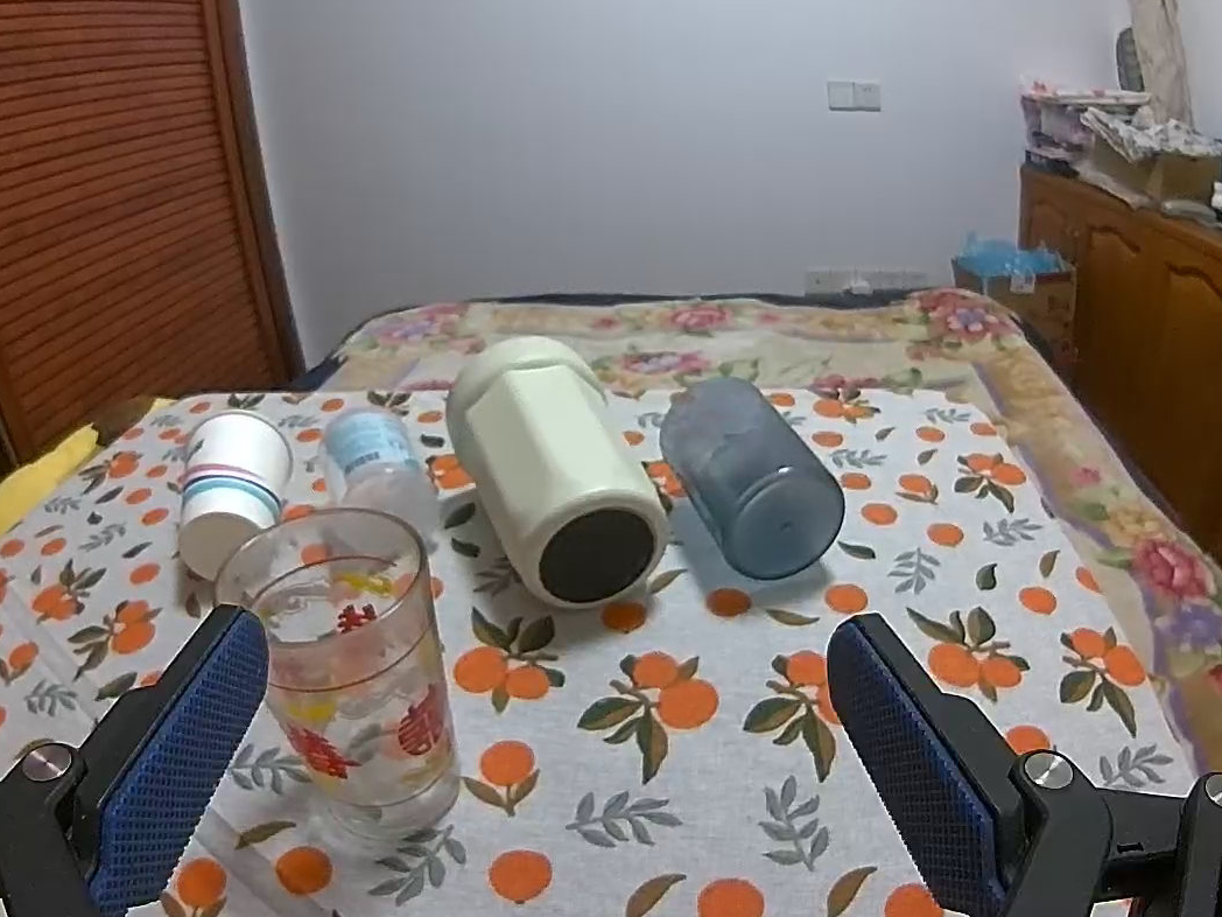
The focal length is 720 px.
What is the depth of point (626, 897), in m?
0.191
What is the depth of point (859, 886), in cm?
17.9
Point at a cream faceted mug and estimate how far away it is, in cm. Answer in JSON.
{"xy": [554, 467], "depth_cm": 30.8}
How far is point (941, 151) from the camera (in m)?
1.922
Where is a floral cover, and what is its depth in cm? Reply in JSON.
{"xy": [800, 327], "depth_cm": 134.7}
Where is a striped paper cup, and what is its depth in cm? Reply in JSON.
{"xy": [232, 484], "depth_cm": 35.1}
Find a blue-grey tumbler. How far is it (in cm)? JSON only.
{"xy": [746, 490], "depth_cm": 31.1}
